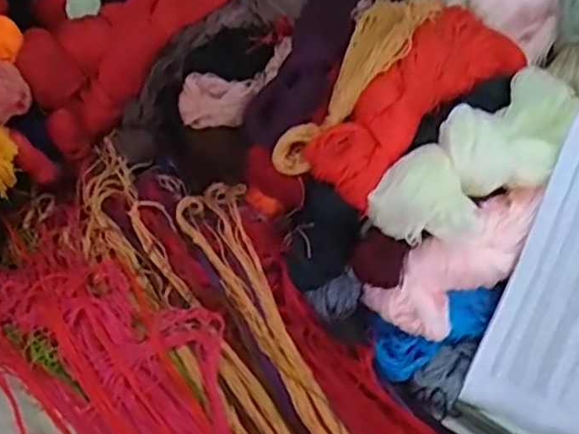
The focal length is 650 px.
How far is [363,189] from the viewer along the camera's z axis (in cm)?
58.9

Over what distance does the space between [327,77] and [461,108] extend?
0.458ft

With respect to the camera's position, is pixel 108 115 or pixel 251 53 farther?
pixel 108 115

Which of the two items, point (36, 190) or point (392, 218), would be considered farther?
point (36, 190)

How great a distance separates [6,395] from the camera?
23.63 inches

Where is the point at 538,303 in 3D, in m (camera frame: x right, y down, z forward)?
(0.230, 0.081, 0.608)

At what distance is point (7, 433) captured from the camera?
563 millimetres

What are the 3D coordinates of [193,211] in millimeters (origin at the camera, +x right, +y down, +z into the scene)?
(-102, -5, 677)

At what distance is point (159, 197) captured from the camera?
688 millimetres

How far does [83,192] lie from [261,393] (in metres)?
0.31

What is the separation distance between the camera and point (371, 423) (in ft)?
1.82

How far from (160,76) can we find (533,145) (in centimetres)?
39.3

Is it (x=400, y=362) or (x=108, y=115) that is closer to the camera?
(x=400, y=362)

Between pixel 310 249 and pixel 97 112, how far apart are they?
322mm

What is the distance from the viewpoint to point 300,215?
2.093 feet

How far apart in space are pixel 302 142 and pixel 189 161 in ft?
0.44

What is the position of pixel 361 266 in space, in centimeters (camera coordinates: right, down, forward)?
(6.7, 4.7, 61.2)

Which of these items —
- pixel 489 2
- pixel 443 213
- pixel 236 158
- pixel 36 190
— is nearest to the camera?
pixel 443 213

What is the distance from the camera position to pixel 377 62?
2.115ft

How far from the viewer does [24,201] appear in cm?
72.2

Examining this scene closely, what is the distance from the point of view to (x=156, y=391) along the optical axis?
0.57 metres

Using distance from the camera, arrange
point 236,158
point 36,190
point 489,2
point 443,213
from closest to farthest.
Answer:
point 443,213, point 236,158, point 36,190, point 489,2

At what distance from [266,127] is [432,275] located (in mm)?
209
